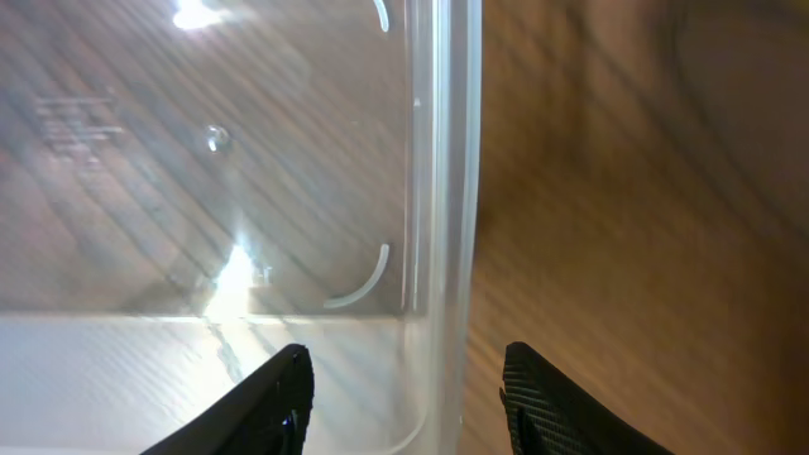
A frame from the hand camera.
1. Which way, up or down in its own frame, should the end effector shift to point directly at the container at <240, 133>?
Move the gripper up.
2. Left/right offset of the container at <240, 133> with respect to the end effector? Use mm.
Close to 70 mm to the left.
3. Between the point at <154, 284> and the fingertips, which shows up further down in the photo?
The fingertips are further down in the photo.
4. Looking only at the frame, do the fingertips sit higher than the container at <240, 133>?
No.
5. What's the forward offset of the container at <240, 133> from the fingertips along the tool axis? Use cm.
It's 10.6 cm.
